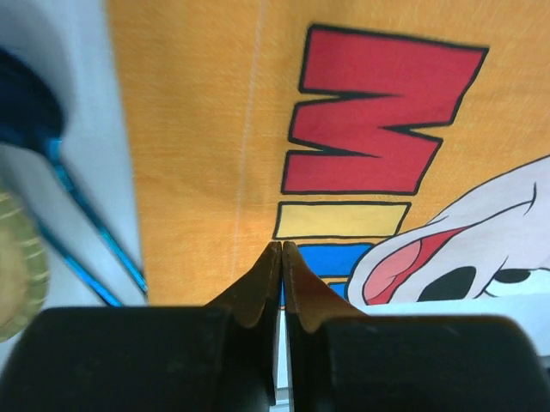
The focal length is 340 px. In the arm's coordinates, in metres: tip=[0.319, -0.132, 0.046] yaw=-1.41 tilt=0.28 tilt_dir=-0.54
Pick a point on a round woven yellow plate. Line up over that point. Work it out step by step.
Round woven yellow plate: at (23, 266)
Where the gripper would land: (272, 212)
Offset right in the image: about -0.111 m
Offset up in the image: about 0.000 m
Image right, in the arm's axes = (cos(yaw), sin(yaw)) = (cos(-1.41), sin(-1.41)) = (0.160, -0.987)
Image up, in the arm's axes = (-sin(yaw), cos(yaw)) = (0.987, 0.160)
Move = offset right * image right + offset up * image up = -0.111 * (0.160, -0.987) + 0.000 * (0.987, 0.160) = (-0.018, 0.110) m
Target = tip + move = (0.319, -0.132) + (-0.018, 0.110) = (0.301, -0.022) m
Length of the move = sqrt((-0.018)^2 + 0.110^2) = 0.111 m
Lined up to begin with (within 0.02 m)? 0.111 >= 0.02, so no
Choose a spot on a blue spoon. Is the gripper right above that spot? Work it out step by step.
Blue spoon: at (31, 115)
Where the gripper would land: (272, 212)
Offset right in the image: about -0.088 m
Offset up in the image: about 0.060 m
Image right, in the arm's axes = (cos(yaw), sin(yaw)) = (cos(-1.41), sin(-1.41)) = (0.160, -0.987)
Image up, in the arm's axes = (-sin(yaw), cos(yaw)) = (0.987, 0.160)
Move = offset right * image right + offset up * image up = -0.088 * (0.160, -0.987) + 0.060 * (0.987, 0.160) = (0.045, 0.096) m
Target = tip + move = (0.319, -0.132) + (0.045, 0.096) = (0.364, -0.036) m
Length of the move = sqrt(0.045^2 + 0.096^2) = 0.106 m
Lined up (within 0.02 m)? 0.106 >= 0.02, so no
